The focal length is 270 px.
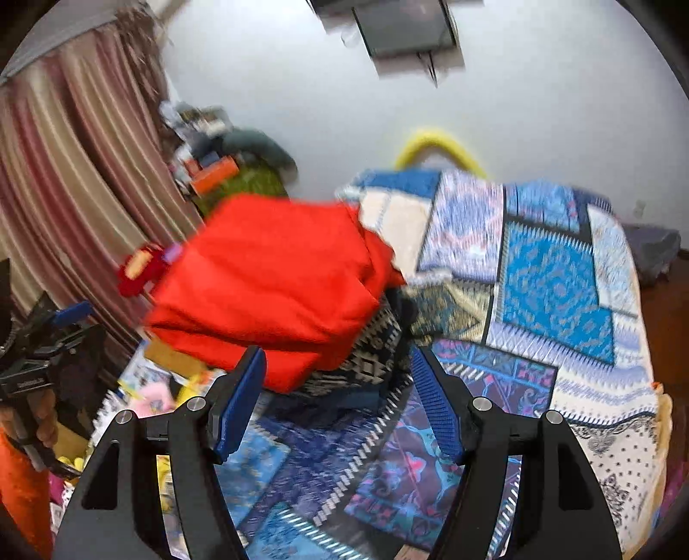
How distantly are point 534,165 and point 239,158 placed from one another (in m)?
1.566

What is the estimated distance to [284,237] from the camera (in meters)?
0.293

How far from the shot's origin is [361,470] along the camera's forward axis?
0.835 feet

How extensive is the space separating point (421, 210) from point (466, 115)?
831 mm

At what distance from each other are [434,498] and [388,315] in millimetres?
220

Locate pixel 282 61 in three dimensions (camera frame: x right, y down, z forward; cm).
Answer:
(-28.9, -120.2, 103.0)

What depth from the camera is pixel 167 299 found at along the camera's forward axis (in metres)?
0.235

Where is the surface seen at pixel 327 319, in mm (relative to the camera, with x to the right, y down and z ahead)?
(-7, 28, 217)

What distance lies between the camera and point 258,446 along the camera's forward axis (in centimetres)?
33.1

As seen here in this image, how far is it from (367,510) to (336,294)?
0.804 feet

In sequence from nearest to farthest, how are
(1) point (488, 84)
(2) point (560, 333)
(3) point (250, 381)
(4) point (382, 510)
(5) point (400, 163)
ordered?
1. (3) point (250, 381)
2. (4) point (382, 510)
3. (2) point (560, 333)
4. (1) point (488, 84)
5. (5) point (400, 163)

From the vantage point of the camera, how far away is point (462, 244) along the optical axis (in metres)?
0.473

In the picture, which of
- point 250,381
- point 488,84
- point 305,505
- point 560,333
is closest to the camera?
point 250,381

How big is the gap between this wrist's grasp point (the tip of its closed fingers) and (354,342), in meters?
0.132

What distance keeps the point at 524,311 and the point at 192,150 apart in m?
1.716

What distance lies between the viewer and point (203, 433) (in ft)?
0.213

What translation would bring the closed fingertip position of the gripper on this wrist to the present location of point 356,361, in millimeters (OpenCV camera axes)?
(20, 39, 128)

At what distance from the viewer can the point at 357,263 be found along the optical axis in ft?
0.823

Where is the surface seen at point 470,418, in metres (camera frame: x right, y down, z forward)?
(0.043, 0.042, 0.069)

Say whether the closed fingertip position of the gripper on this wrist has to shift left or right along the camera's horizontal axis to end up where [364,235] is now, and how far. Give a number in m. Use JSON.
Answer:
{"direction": "right", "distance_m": 0.033}

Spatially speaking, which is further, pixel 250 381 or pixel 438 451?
pixel 438 451

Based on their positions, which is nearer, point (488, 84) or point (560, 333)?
point (560, 333)

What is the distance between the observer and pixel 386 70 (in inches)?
36.06

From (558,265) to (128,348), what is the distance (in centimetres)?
215.3

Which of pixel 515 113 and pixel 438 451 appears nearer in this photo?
pixel 438 451

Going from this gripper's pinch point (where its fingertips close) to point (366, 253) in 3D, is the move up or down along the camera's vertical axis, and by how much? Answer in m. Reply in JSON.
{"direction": "up", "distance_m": 0.068}

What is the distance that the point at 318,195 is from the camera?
1680mm
